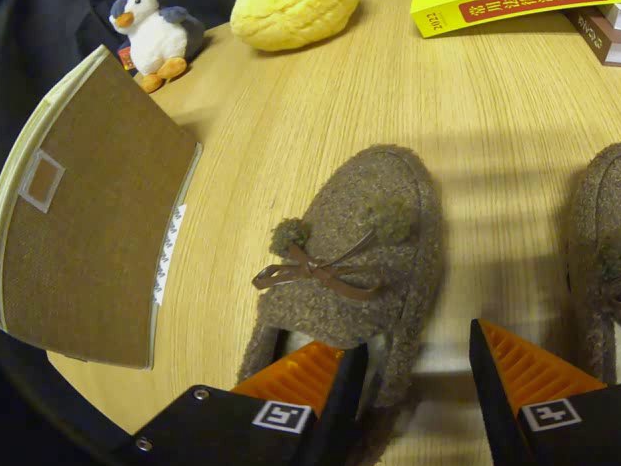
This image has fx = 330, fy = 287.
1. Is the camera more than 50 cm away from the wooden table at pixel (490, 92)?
no
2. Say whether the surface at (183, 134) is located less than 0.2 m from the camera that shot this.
no
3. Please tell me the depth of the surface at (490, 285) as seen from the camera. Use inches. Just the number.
7
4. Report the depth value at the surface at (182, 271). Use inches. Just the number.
12
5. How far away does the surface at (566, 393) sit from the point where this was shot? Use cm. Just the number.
7
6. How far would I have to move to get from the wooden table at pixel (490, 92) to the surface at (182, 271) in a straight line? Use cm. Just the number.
33
